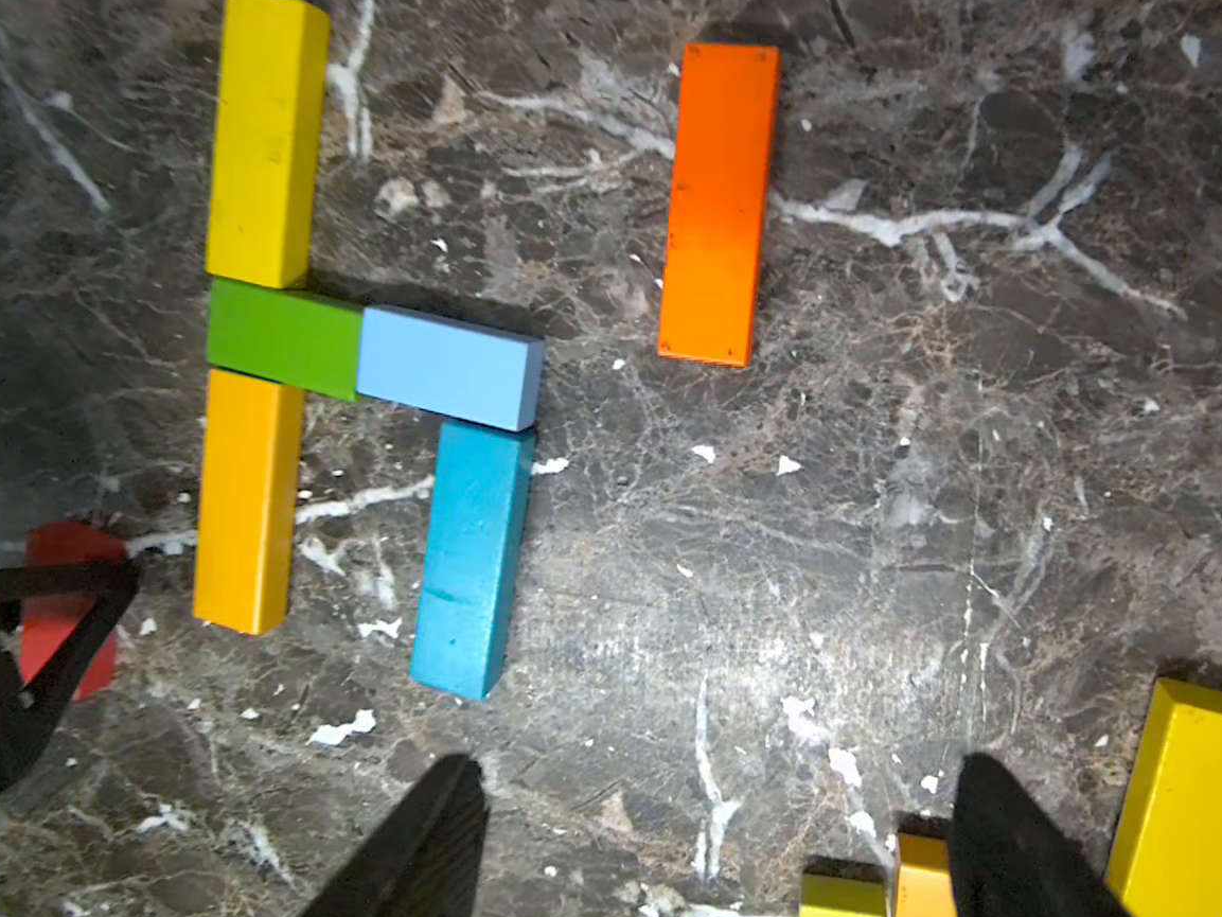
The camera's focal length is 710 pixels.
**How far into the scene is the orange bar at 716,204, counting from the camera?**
approximately 220mm

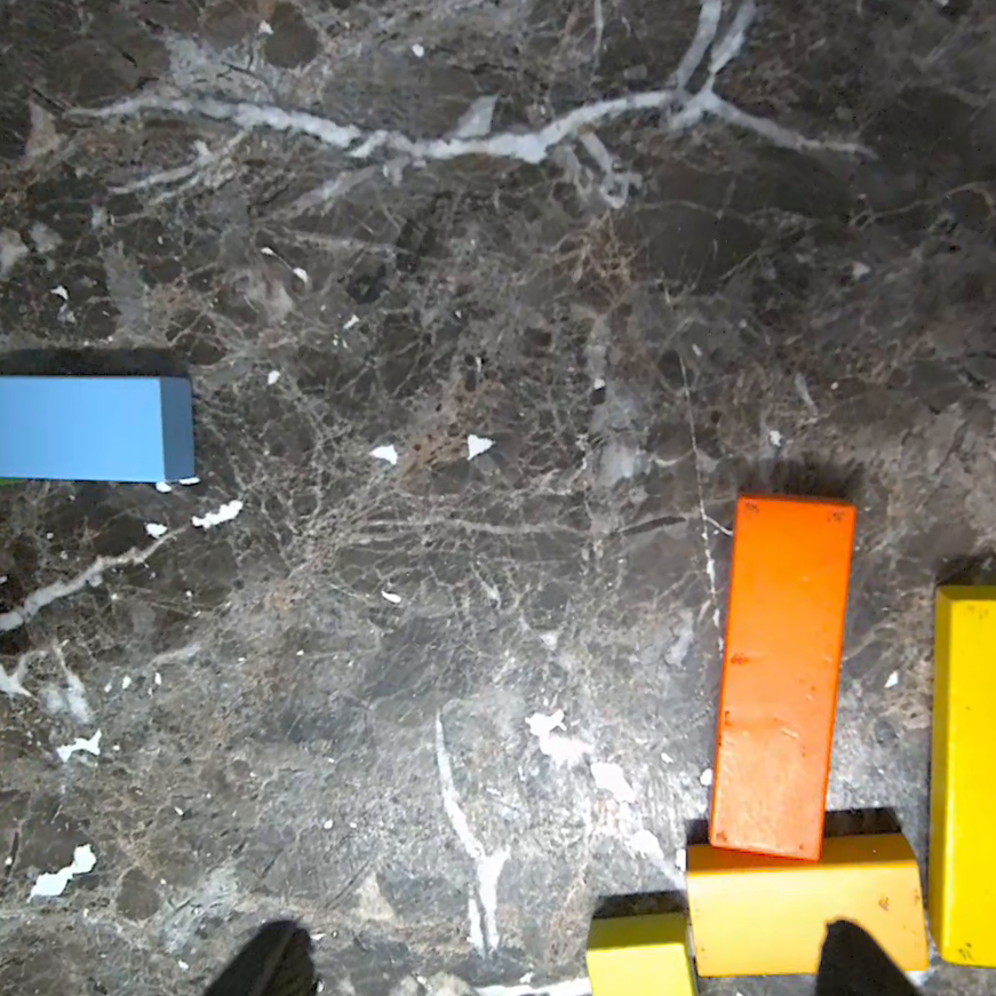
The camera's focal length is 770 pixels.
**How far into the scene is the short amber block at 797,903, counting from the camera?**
approximately 205mm

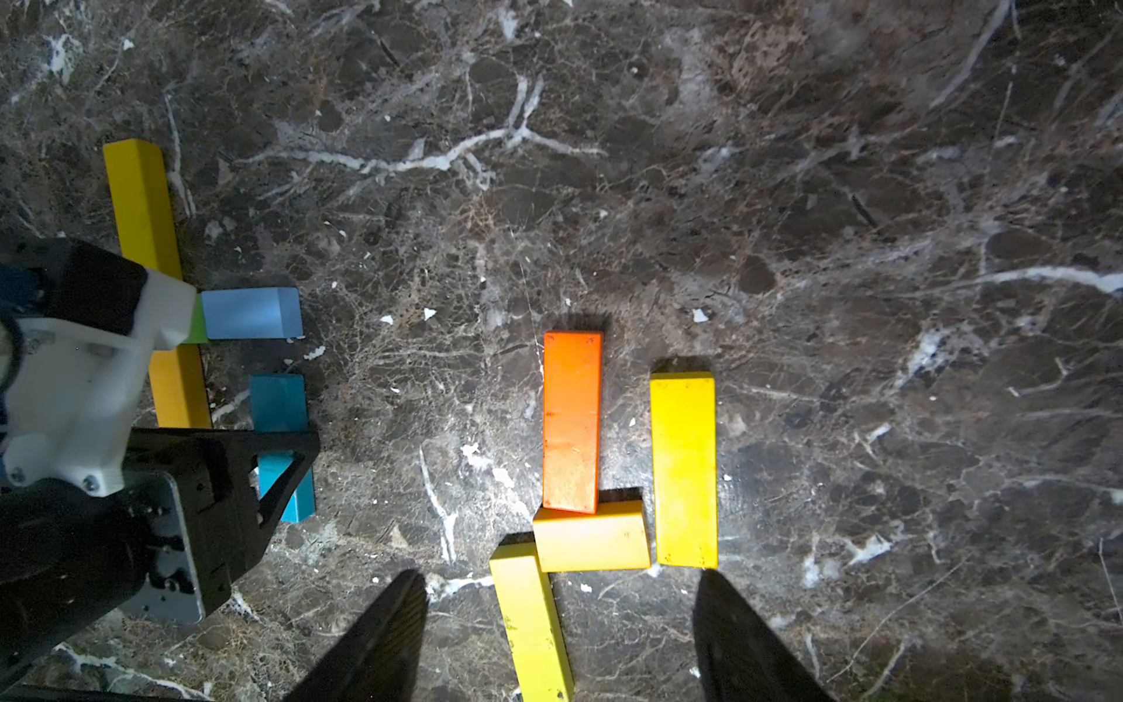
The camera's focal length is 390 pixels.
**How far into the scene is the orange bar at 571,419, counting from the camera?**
approximately 203mm

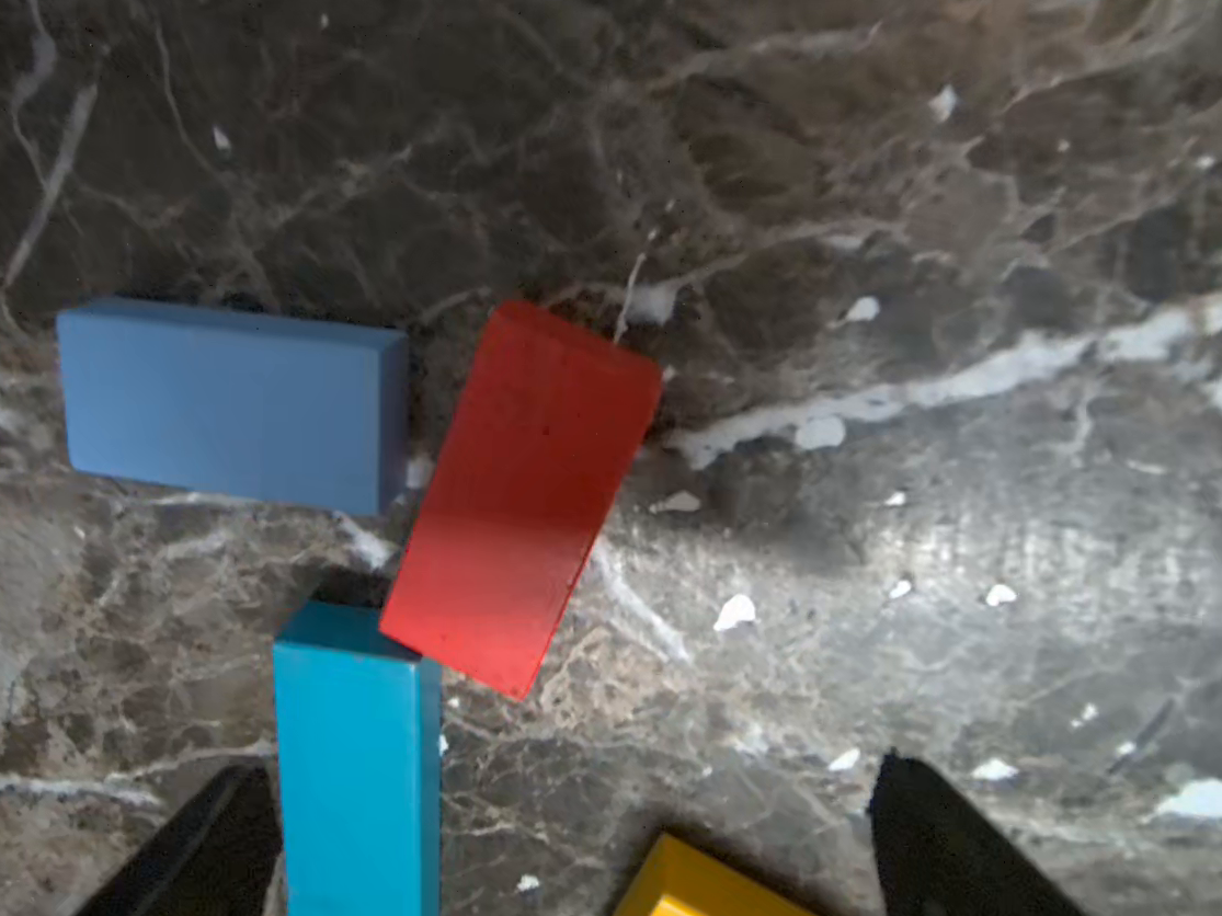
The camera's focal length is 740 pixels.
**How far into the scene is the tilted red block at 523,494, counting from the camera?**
approximately 123mm

